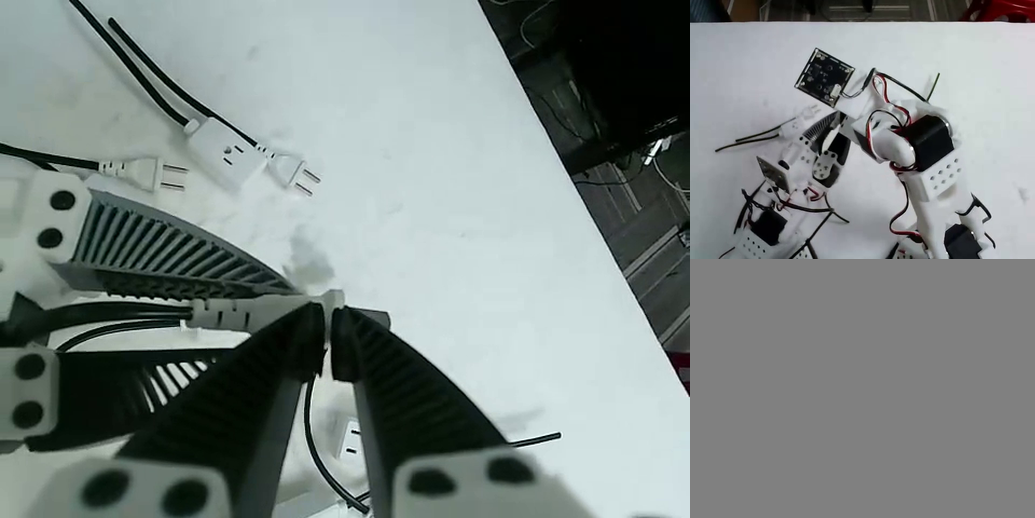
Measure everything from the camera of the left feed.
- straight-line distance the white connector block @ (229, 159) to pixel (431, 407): 28.2cm
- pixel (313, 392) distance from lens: 33.2cm
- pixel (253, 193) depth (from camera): 33.9cm
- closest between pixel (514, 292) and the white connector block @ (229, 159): the white connector block @ (229, 159)
